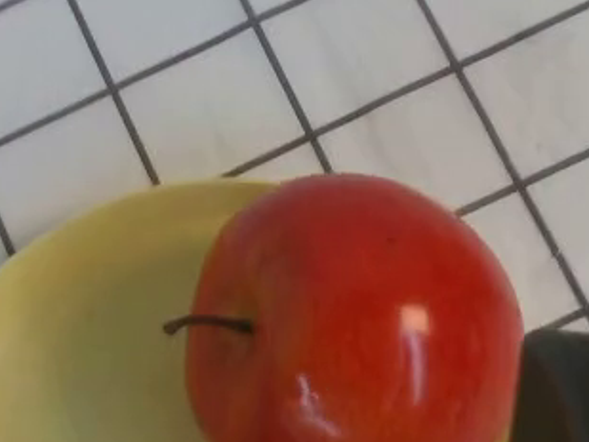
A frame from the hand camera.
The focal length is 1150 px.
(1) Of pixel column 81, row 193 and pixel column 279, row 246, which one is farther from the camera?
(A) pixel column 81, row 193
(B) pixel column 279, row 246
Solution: (A) pixel column 81, row 193
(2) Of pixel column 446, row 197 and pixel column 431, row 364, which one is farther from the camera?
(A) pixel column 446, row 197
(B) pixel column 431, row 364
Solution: (A) pixel column 446, row 197
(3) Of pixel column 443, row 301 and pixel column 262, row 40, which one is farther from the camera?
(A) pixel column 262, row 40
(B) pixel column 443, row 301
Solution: (A) pixel column 262, row 40
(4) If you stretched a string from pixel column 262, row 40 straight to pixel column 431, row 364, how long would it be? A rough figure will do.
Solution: 5 in.
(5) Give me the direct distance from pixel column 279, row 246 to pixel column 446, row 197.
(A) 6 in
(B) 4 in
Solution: (B) 4 in
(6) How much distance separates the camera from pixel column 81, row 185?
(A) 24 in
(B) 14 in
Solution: (B) 14 in
